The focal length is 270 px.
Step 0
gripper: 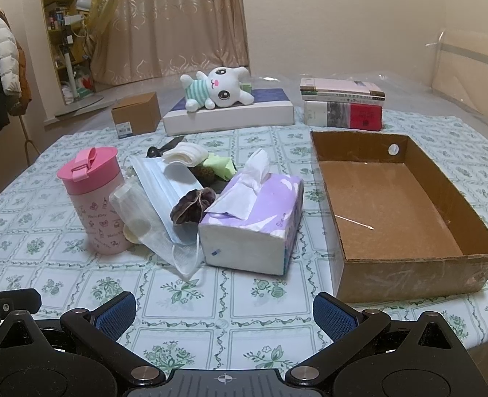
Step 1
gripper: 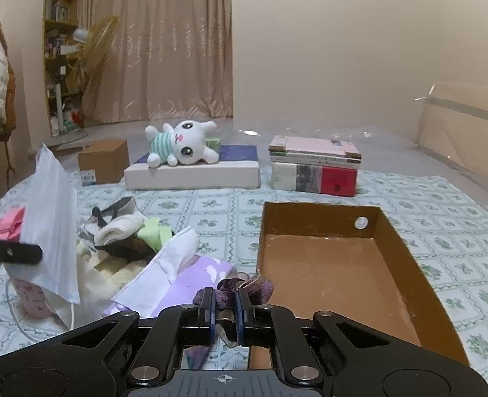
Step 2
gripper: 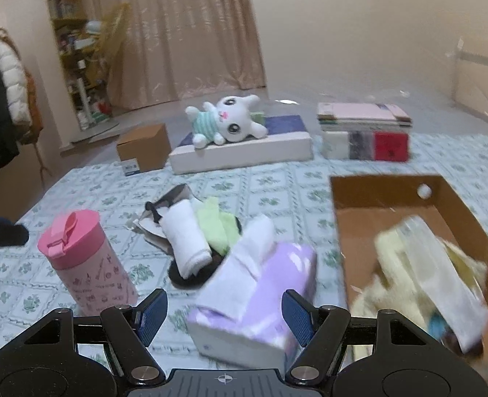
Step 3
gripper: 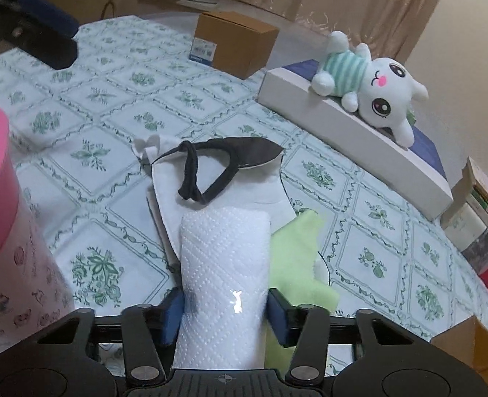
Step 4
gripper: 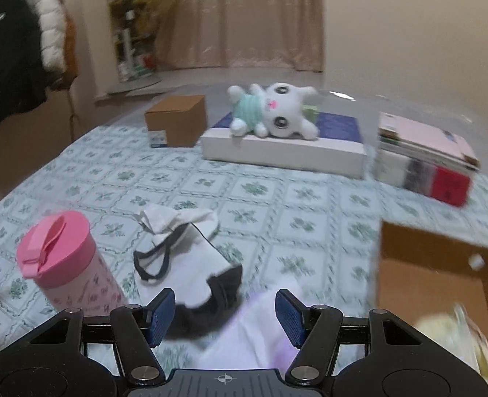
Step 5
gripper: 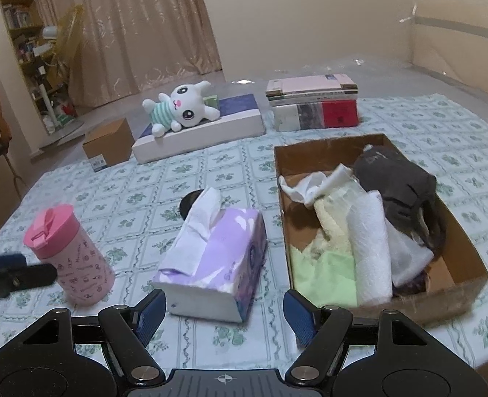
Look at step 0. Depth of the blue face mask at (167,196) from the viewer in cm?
Somewhere near 36.8 centimetres.
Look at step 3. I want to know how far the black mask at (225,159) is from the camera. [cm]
About 22.8 centimetres from the camera.
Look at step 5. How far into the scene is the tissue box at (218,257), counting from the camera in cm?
It's roughly 27.9 centimetres from the lens.
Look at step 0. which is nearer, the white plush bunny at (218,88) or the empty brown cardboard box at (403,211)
The empty brown cardboard box is nearer the lens.
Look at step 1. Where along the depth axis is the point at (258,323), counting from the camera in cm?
About 8.8 centimetres from the camera.
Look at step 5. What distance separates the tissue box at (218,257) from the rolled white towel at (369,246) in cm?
Looks like 15.5 centimetres.
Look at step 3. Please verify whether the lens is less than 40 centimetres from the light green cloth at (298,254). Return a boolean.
True
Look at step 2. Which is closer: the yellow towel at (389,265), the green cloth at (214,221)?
It's the yellow towel.
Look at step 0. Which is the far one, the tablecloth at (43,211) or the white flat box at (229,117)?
I'd go with the white flat box.
